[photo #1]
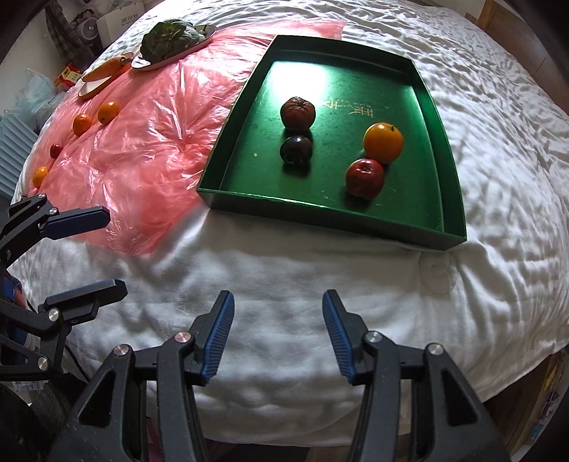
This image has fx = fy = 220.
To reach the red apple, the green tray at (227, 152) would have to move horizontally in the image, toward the right.
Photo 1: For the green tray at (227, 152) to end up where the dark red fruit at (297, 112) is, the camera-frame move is 6.4 centimetres to the right, 3.3 centimetres up and 1.6 centimetres back.
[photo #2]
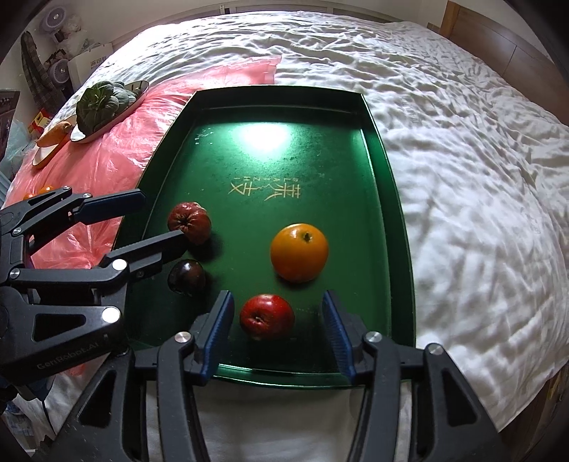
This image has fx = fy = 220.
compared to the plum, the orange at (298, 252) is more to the right in this shot.
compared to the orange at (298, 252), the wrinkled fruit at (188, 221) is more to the left in this shot.
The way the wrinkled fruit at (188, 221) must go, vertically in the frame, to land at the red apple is down.
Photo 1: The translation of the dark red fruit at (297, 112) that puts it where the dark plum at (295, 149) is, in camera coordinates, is 0.3 centimetres to the left, 3.8 centimetres down and 0.1 centimetres back.
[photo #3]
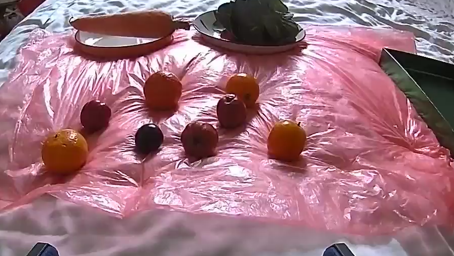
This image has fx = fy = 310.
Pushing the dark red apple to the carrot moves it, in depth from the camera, farther
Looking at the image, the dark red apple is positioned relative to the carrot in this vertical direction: down.
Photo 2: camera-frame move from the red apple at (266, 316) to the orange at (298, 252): 1.8 centimetres to the right, 3.5 centimetres up and 1.3 centimetres forward
